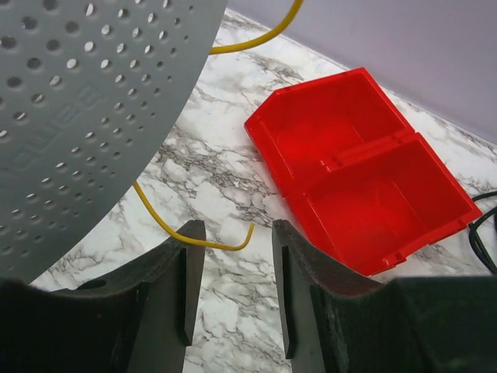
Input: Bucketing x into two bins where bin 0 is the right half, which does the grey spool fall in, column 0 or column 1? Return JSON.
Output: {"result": "column 1"}
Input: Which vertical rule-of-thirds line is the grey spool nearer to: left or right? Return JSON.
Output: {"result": "left"}
